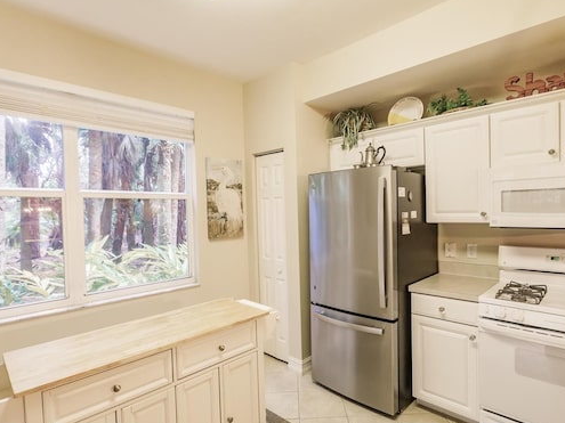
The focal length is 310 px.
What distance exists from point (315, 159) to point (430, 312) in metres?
1.66

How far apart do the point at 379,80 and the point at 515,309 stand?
5.94 feet

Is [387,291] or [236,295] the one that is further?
[236,295]

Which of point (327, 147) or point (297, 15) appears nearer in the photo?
point (297, 15)

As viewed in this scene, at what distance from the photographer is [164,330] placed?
1625 millimetres

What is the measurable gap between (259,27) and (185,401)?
7.87ft

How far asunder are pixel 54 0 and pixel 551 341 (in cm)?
347

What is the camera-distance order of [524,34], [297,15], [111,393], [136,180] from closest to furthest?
[111,393] → [524,34] → [297,15] → [136,180]

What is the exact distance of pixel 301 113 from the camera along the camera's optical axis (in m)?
2.90

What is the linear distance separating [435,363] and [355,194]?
1312 millimetres

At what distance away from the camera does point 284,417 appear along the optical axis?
2257mm

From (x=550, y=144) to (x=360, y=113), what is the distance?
1510 millimetres

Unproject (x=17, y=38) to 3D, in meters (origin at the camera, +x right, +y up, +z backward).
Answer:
(-1.67, 1.10, -2.15)

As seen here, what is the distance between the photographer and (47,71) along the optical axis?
225cm

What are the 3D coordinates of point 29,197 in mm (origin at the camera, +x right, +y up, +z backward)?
(-1695, 91, -2249)

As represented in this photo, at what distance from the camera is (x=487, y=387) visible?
1.81m

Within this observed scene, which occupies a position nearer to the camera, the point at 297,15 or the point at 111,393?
the point at 111,393

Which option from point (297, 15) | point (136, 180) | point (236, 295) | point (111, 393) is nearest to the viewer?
point (111, 393)

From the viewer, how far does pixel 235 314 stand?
5.91 feet

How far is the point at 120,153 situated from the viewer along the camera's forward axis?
267 cm

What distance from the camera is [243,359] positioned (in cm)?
173

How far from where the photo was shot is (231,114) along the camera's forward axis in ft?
10.7

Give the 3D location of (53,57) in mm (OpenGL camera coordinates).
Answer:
(-1544, 1044, -2273)
